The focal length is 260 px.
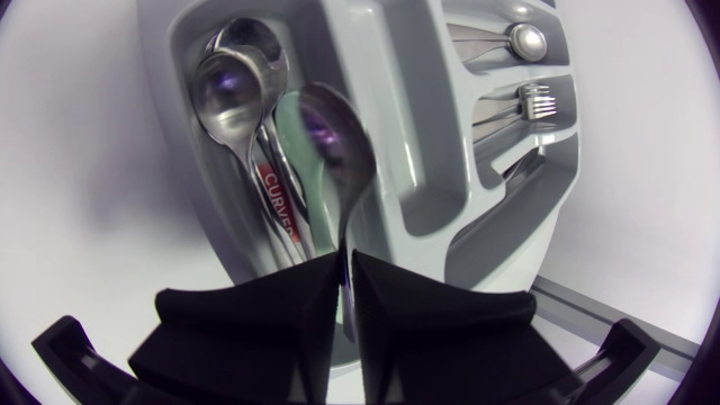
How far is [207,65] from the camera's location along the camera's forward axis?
0.253 ft

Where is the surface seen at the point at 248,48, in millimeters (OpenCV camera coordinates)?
(-41, -56, 85)

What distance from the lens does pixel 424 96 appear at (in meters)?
0.119

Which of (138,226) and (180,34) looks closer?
(180,34)

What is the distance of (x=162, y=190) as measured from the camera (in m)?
0.096

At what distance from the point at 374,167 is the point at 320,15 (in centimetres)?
6.3

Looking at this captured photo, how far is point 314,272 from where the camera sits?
7.2 centimetres

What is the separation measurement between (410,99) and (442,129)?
0.024 meters

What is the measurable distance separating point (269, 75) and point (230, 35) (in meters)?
0.025

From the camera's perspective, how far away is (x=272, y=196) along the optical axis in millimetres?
115

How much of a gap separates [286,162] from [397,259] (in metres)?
0.068

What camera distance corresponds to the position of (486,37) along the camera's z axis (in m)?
0.168

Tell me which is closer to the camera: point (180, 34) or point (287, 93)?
point (180, 34)

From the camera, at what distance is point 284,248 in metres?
0.125

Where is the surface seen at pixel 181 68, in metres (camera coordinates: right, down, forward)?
(-0.062, -0.045, 0.072)

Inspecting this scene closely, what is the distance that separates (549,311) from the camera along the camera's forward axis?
32.3 cm

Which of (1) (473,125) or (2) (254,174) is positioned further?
(1) (473,125)

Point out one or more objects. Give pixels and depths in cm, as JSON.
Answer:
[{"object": "drawer tray", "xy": [387, 169], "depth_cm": 10.1}, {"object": "stored spoons", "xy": [231, 96], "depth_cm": 8.6}]
